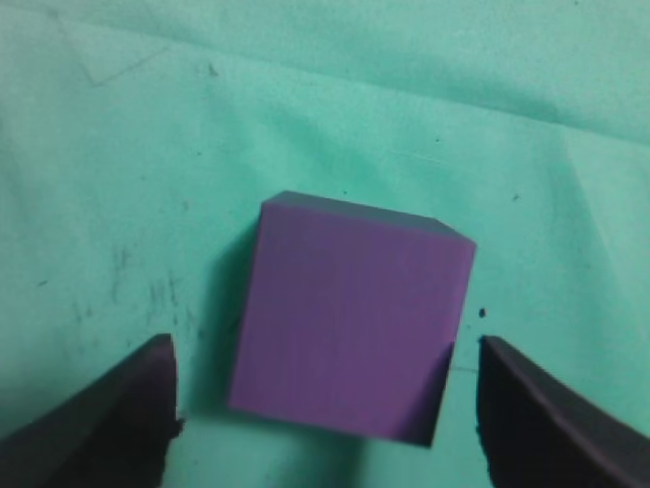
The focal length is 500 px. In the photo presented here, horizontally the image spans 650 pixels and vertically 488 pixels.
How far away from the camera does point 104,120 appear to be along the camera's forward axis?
0.597 ft

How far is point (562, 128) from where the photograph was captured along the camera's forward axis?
17.6 cm

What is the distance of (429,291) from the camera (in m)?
0.128

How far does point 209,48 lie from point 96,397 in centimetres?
13.1

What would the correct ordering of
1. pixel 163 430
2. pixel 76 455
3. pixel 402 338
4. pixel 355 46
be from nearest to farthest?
pixel 76 455, pixel 163 430, pixel 402 338, pixel 355 46

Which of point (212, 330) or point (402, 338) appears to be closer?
point (402, 338)

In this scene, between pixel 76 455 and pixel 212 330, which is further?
pixel 212 330

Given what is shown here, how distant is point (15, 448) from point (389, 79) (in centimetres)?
15.0

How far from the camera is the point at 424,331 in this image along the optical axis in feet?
0.423

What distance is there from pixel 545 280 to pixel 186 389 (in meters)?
0.135

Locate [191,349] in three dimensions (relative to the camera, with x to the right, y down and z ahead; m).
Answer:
(-0.029, 0.026, 0.105)

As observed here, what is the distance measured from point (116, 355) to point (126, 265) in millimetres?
35

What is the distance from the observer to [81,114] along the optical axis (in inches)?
7.17

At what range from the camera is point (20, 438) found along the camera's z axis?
72mm

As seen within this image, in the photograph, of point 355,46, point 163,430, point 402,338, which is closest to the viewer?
point 163,430

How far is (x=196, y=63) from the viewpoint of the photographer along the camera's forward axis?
7.04 inches

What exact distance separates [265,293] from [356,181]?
6.7 cm

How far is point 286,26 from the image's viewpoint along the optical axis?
0.176 metres

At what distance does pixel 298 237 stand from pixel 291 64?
7.8 cm

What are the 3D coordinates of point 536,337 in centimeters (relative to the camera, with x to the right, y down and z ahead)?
(7.7, 4.1, 18.4)

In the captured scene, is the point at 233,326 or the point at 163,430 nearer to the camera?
the point at 163,430

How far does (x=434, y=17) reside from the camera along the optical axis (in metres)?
0.174

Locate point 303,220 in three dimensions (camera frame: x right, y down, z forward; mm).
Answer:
(-6, -1, 127)
